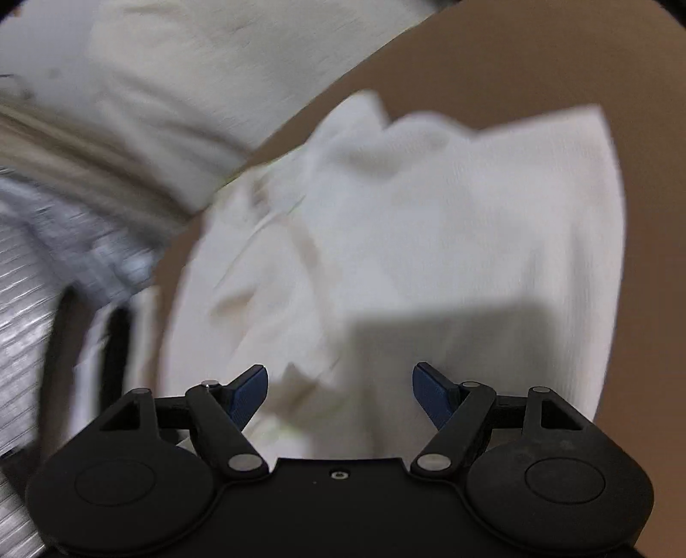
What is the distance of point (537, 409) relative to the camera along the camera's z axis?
7.3 cm

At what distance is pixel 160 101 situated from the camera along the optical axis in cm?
51.0

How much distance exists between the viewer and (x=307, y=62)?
438mm

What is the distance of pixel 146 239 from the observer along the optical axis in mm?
1123

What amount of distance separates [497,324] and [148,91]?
2.490 feet

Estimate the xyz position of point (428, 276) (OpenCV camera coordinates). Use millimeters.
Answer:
(47, -13, 160)

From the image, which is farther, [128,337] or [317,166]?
[128,337]

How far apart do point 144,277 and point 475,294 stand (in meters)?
1.310

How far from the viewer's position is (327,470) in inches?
2.23

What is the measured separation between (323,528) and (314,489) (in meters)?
0.010

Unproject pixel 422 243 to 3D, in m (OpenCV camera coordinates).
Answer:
(0.047, -0.032, 0.169)

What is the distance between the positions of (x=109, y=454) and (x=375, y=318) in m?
0.145

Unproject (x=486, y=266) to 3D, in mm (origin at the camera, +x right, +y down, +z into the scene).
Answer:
(70, -16, 137)

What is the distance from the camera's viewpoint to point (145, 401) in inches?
3.02

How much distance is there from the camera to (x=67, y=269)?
92.1cm

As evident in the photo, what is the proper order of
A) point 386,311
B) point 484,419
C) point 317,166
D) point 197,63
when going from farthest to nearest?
point 197,63 > point 317,166 > point 386,311 > point 484,419

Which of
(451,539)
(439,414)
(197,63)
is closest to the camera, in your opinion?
(451,539)

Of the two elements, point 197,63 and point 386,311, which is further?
point 197,63

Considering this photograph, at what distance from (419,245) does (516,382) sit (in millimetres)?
91

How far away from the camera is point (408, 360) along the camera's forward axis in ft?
0.502

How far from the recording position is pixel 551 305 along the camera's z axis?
11.0 cm

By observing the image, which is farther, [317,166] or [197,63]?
[197,63]

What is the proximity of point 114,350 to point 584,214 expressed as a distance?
703mm
